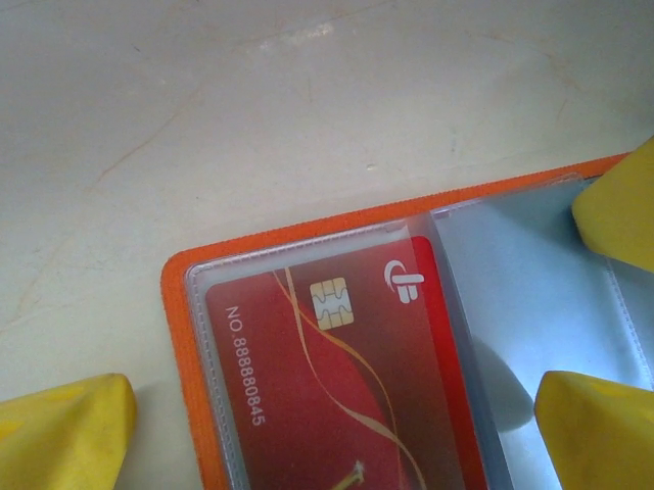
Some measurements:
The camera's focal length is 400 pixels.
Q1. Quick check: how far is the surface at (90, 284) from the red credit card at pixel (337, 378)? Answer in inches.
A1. 2.6

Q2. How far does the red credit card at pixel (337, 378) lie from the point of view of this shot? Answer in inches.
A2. 4.0

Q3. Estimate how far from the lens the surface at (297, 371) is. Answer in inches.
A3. 4.0

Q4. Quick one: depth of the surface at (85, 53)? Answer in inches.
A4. 4.0

